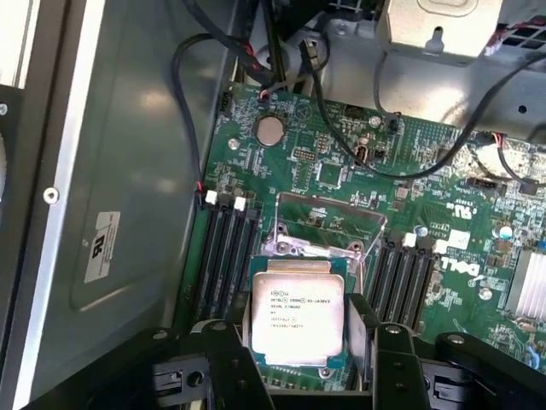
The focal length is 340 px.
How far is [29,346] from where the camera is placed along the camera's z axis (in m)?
0.100

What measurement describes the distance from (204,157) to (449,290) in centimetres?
19.7

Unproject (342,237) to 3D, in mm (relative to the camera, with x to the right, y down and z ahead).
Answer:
(50, 21, 240)

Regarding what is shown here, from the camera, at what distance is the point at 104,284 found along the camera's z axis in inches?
6.00

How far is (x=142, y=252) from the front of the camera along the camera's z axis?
18.4cm

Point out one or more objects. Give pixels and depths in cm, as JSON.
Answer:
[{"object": "cpu", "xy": [296, 312], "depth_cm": 14.3}]

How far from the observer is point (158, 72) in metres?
0.153

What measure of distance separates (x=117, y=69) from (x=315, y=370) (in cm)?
22.6

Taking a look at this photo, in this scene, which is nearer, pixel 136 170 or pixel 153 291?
pixel 136 170

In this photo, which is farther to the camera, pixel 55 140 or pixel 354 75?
pixel 354 75

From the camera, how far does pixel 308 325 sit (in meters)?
0.142

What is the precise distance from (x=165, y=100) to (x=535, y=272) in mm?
250

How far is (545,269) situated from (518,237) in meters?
0.025

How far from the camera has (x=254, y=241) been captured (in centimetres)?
24.5

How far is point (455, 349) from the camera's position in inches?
3.74

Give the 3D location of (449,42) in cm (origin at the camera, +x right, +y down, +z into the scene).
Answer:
(8.0, -7.5, 15.0)

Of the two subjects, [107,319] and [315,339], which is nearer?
[315,339]

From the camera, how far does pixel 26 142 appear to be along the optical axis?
0.317 ft
